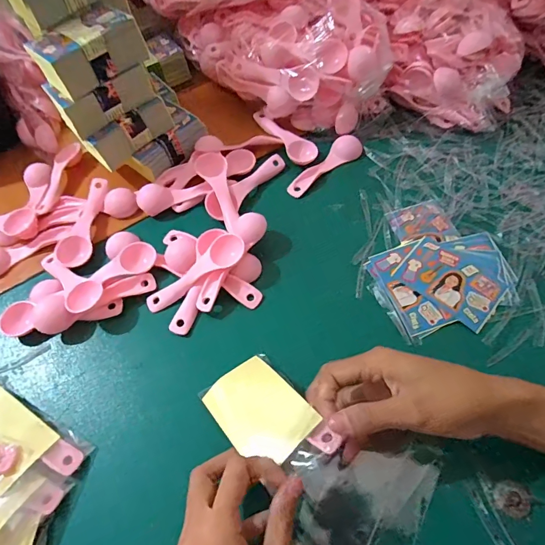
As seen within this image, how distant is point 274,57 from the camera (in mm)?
451

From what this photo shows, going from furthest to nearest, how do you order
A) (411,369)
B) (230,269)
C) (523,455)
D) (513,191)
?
(513,191)
(230,269)
(523,455)
(411,369)

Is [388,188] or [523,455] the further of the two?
[388,188]

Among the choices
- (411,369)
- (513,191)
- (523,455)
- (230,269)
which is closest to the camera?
(411,369)

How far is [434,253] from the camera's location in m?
0.392

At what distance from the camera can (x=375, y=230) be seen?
420 mm

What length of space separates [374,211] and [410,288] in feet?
0.340

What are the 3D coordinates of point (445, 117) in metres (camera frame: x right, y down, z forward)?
(0.213, -0.191, 0.481)

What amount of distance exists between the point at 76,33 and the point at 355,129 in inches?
12.28

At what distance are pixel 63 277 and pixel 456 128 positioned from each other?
0.481 meters

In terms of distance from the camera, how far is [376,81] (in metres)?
0.450

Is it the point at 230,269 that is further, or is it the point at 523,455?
the point at 230,269

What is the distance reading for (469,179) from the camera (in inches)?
17.44

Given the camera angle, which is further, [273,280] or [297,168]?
[297,168]

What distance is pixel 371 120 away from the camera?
1.591ft

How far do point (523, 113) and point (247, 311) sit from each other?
0.419 metres

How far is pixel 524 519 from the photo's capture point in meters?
0.274

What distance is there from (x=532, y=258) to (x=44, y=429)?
18.72 inches

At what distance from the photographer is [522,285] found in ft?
1.225

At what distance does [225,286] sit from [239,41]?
31.3 centimetres

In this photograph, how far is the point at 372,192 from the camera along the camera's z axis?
0.447 metres

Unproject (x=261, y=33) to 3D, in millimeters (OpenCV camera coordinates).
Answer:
(-13, -283, 464)

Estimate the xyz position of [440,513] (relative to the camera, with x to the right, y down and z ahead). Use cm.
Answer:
(12.3, 17.7, 28.7)
